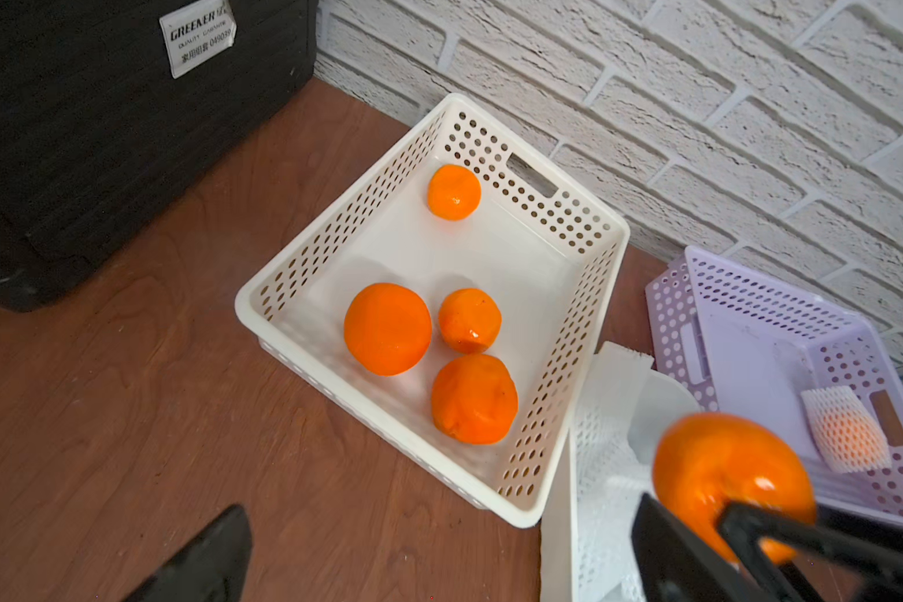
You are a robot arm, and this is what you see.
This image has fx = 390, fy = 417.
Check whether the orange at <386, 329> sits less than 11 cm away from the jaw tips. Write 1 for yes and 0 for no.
0
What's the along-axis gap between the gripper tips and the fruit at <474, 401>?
Roughly 17.6 cm.
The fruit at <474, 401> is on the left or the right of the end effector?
Right, I think.
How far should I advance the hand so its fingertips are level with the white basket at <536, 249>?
40.2 cm in the pointing direction.
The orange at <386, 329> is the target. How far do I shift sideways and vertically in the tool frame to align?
The sideways and vertical offset from the gripper's axis to the orange at <386, 329> is 4.9 cm to the left and 8.2 cm down.
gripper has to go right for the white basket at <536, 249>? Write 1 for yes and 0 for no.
1
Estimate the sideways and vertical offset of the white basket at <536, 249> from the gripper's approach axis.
Move the gripper 11.6 cm to the right and 8.9 cm down.
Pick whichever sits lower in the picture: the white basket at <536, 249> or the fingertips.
The fingertips are lower in the picture.
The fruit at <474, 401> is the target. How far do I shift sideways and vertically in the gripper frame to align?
In the tool frame, pointing the fingers straight at the fruit at <474, 401> calls for a shift of 2.3 cm to the right and 12.2 cm down.
